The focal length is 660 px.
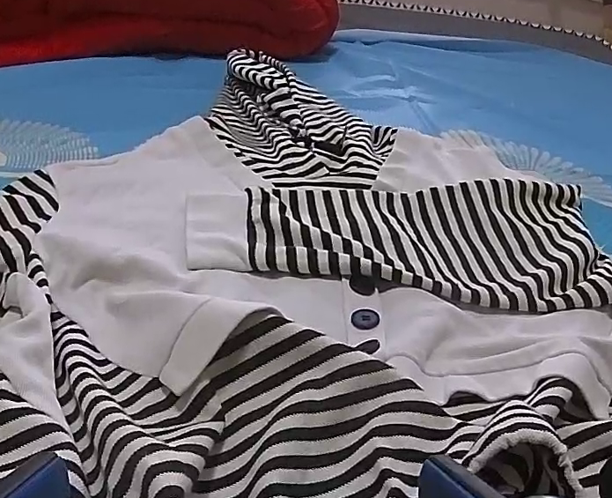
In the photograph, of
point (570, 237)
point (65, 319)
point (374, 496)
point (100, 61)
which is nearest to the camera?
point (374, 496)

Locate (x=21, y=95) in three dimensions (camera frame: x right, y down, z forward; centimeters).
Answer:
(-38.2, -21.6, 80.9)

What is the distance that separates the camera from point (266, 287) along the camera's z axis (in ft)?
1.460

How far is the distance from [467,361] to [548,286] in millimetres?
120

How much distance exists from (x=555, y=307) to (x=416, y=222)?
5.36 inches

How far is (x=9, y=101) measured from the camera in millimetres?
791

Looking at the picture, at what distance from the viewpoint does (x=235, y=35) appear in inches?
39.17

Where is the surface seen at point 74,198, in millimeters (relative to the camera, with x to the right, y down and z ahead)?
(-192, -44, 517)

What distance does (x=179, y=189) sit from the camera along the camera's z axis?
0.546 metres

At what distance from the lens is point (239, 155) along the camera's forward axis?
0.618 m

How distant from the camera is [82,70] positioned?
90.1 centimetres

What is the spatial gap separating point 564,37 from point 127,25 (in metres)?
1.068

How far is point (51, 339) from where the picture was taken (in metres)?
0.381

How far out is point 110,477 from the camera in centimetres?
29.7

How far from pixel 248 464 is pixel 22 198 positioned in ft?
1.031

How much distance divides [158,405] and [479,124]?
61.5cm

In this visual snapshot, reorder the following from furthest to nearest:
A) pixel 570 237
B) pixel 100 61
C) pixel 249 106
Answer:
pixel 100 61, pixel 249 106, pixel 570 237

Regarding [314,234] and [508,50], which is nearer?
[314,234]

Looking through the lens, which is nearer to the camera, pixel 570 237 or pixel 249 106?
pixel 570 237

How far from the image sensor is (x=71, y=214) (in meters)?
0.497

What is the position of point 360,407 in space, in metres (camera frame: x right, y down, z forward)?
(0.030, 0.086, 0.347)

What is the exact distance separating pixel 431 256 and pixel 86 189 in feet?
0.949

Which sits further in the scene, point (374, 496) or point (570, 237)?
point (570, 237)
